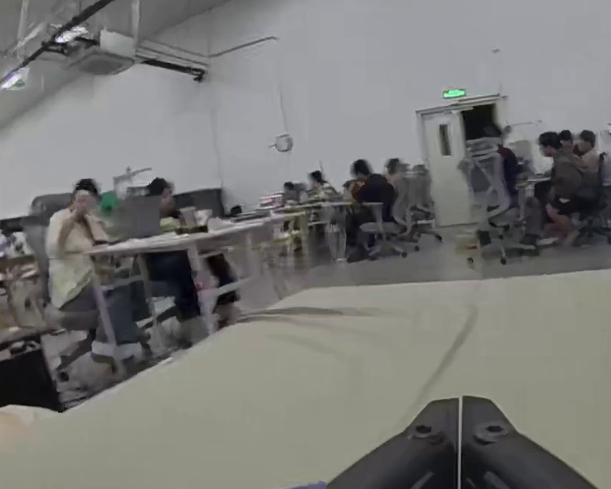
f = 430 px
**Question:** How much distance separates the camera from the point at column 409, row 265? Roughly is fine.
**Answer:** 452 cm

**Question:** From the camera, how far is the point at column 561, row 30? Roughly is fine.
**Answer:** 558 cm

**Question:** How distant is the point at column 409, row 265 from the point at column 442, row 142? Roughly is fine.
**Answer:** 331 cm

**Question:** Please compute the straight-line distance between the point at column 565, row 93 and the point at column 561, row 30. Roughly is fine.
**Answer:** 110 cm

